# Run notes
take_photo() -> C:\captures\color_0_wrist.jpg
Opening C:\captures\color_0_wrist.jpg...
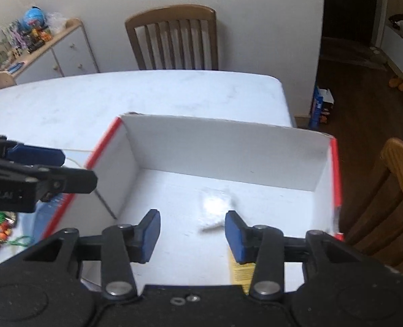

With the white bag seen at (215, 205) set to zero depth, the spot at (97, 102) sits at 24.5 centimeters.
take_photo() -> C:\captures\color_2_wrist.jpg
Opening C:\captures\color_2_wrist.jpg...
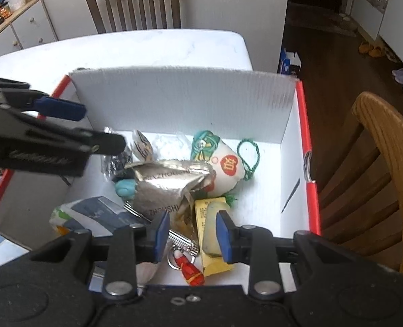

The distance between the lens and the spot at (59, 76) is 46.1 centimeters.
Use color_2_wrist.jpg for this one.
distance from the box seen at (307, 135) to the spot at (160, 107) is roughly 18.3 centimeters
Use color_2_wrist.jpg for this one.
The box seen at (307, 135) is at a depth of 20.0 centimeters.
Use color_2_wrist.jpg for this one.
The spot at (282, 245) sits 9.0 centimeters from the camera.
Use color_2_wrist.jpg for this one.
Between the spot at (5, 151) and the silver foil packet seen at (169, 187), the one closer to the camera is the spot at (5, 151).
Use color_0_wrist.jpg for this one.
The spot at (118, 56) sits 133.2 centimeters from the camera.
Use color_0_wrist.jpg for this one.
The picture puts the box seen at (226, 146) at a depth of 32.2 centimeters.
